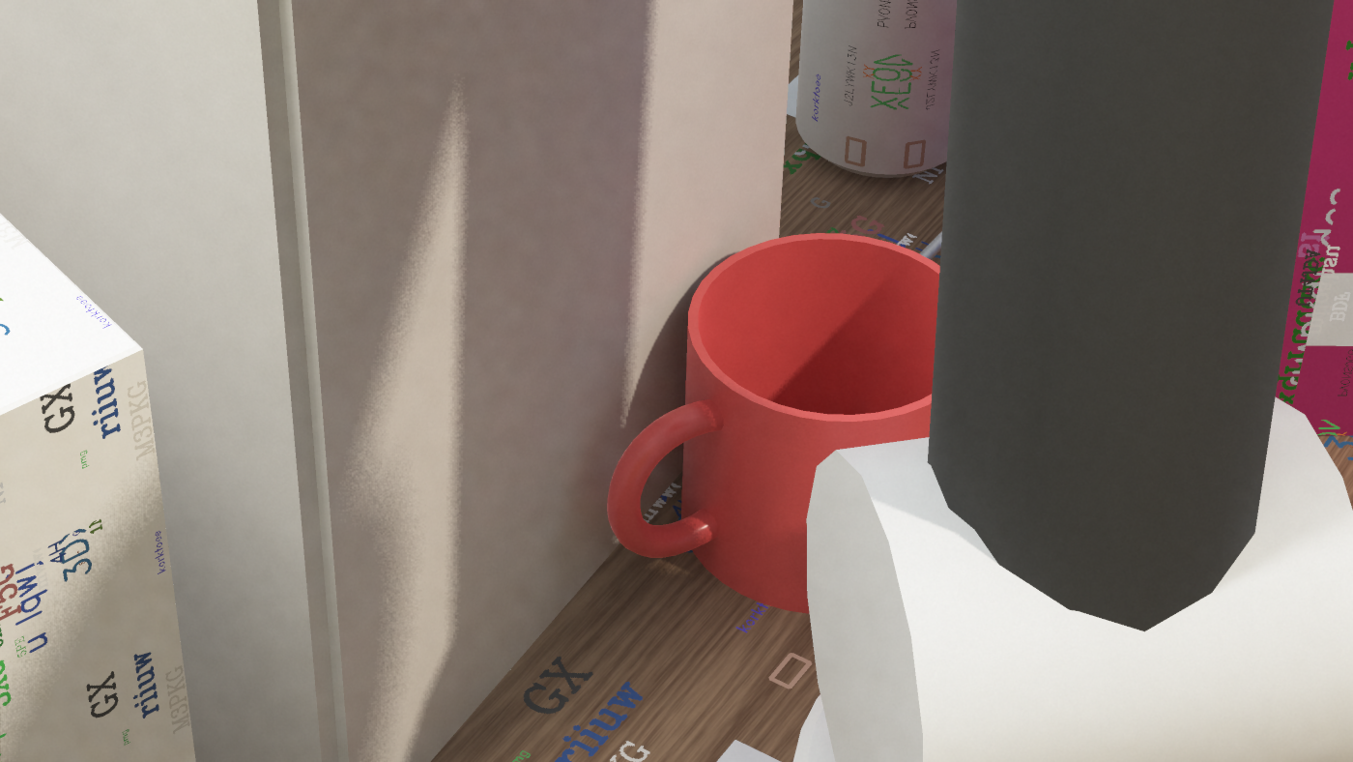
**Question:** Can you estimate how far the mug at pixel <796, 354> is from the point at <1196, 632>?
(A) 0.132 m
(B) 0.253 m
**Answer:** B

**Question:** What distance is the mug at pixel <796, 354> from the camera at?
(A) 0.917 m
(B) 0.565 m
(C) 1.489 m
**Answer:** A

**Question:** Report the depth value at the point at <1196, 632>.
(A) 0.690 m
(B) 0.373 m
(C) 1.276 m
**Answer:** A

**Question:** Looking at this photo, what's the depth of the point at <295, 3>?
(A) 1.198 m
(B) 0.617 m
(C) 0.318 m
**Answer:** B

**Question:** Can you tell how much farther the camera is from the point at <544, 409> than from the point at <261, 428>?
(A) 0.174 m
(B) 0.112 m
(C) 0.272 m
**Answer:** B

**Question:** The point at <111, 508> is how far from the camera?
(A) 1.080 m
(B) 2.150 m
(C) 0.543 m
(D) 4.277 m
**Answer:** C

